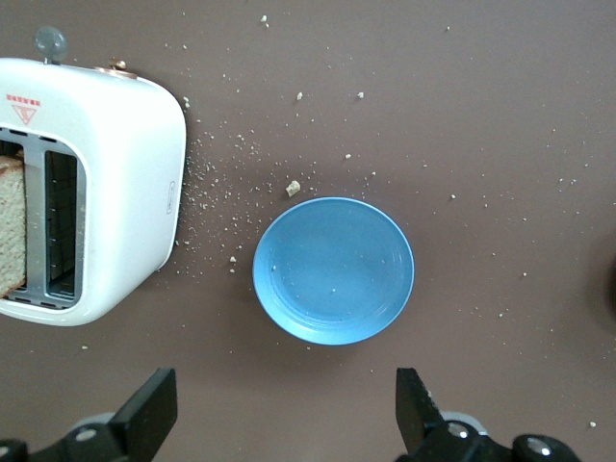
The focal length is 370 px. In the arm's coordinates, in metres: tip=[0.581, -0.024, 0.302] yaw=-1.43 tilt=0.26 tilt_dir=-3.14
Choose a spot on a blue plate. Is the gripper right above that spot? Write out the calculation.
Blue plate: at (333, 270)
Going straight down, the gripper lands at: (310, 206)
Gap right in the picture ≈ 0.027 m
Gap up in the picture ≈ -0.089 m
Picture right, in the arm's axes = (cos(yaw), sin(yaw)) = (cos(-1.43), sin(-1.43)) = (0.140, -0.990)
Picture up, in the arm's axes = (-sin(yaw), cos(yaw)) = (0.990, 0.140)
Move = gap right · picture right + gap up · picture up = 0.027 · (0.140, -0.990) + (-0.089) · (0.990, 0.140) = (-0.084, -0.039) m
New position = tip + move = (0.581, -0.024) + (-0.084, -0.039) = (0.497, -0.063) m
Length of the move = √((-0.084)² + (-0.039)²) = 0.093 m
Lined up (within 0.02 m)? 0.093 ≥ 0.02, so no
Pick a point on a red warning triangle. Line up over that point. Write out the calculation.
Red warning triangle: at (22, 112)
Going straight down, the gripper lands at: (310, 206)
Gap right in the picture ≈ -0.204 m
Gap up in the picture ≈ 0.111 m
Picture right, in the arm's axes = (cos(yaw), sin(yaw)) = (cos(-1.43), sin(-1.43)) = (0.140, -0.990)
Picture up, in the arm's axes = (-sin(yaw), cos(yaw)) = (0.990, 0.140)
Move = gap right · picture right + gap up · picture up = -0.204 · (0.140, -0.990) + 0.111 · (0.990, 0.140) = (0.081, 0.217) m
New position = tip + move = (0.581, -0.024) + (0.081, 0.217) = (0.662, 0.193) m
Length of the move = √(0.081² + 0.217²) = 0.232 m
Lined up to begin with (within 0.02 m)? 0.232 ≥ 0.02, so no
